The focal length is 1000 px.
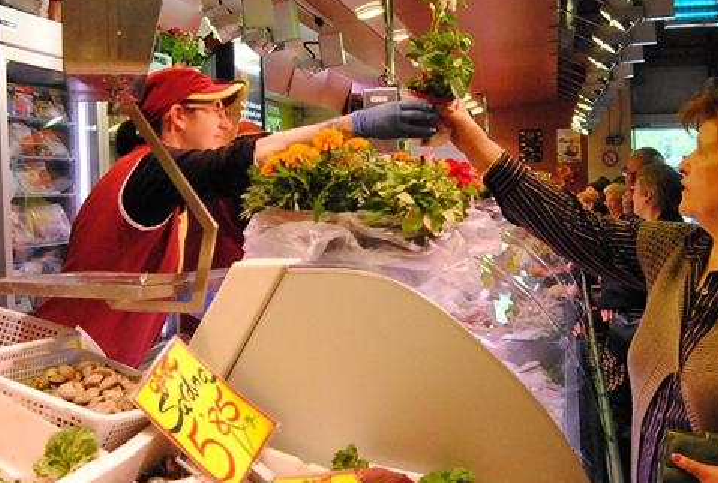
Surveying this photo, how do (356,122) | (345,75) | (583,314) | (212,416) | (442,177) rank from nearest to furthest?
(212,416) < (442,177) < (356,122) < (583,314) < (345,75)

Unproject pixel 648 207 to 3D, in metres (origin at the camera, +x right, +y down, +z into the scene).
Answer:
(1.84, -0.21, 6.24)

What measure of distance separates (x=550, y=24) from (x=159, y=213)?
283 inches

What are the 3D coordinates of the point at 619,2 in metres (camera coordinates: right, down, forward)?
(2.01, -1.84, 7.56)

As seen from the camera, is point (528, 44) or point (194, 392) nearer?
point (194, 392)

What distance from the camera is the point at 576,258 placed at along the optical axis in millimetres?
2799

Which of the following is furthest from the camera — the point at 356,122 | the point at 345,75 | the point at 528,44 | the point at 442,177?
the point at 345,75

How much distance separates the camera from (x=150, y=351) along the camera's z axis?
3360 mm

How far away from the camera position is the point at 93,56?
1.90 metres

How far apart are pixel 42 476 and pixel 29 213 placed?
513 cm

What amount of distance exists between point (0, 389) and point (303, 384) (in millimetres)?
614

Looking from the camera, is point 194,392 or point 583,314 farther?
point 583,314

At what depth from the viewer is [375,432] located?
211 centimetres

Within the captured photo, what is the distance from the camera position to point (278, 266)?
7.05 ft

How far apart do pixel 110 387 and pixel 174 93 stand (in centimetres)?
167

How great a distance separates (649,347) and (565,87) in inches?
640

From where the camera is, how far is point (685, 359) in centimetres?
229

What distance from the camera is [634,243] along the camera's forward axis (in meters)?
2.73

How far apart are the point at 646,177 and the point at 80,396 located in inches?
190

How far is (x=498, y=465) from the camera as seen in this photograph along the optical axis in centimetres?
201

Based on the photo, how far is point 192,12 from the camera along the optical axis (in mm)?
8913

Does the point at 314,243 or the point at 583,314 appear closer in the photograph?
the point at 314,243

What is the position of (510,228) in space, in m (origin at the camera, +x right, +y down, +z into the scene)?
(0.59, -0.05, 3.85)
